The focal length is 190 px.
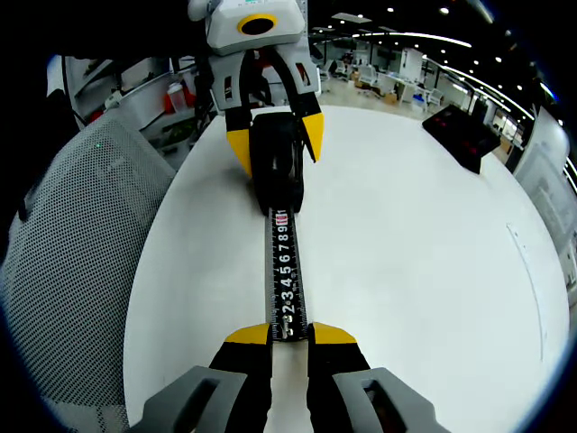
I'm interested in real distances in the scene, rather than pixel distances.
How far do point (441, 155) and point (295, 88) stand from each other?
351 millimetres

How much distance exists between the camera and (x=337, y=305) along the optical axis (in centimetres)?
13.4

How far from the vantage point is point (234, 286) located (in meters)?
0.145

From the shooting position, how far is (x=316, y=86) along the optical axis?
13.5 cm

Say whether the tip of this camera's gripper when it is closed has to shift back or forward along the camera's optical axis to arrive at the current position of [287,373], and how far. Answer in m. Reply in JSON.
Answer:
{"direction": "back", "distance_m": 0.021}

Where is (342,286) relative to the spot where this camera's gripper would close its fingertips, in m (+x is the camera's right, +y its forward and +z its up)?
(0.037, 0.018, 0.016)

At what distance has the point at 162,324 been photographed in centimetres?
12.0

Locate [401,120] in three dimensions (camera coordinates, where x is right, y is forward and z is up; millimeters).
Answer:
(303, 395, 298)

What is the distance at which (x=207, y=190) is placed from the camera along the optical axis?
8.54 inches

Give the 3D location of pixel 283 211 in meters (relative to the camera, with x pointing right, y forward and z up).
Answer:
(-0.007, 0.178, 0.017)

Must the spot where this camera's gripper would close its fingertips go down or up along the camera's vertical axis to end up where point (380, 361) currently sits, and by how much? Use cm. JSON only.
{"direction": "down", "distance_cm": 3.6}

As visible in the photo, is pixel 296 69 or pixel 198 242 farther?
pixel 198 242

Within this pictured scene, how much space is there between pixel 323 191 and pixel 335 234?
59 mm

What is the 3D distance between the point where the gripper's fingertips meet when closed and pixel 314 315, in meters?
0.014

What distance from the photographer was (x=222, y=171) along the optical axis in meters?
0.240

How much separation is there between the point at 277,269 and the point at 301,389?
0.305ft

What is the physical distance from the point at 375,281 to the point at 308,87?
17.8cm

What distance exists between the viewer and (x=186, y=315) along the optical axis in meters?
0.127

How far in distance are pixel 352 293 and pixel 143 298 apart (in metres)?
0.188

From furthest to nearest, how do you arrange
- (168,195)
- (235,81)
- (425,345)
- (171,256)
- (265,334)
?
1. (168,195)
2. (171,256)
3. (235,81)
4. (425,345)
5. (265,334)

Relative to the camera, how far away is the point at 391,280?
0.144m

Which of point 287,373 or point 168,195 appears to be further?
point 168,195

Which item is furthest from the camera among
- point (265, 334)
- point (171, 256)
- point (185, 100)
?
point (185, 100)

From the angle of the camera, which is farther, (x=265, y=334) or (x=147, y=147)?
(x=147, y=147)

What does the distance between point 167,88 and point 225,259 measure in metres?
1.291

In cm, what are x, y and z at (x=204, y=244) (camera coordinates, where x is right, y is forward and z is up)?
(-8.3, 16.9, -1.5)

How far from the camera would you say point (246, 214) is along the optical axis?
7.53 inches
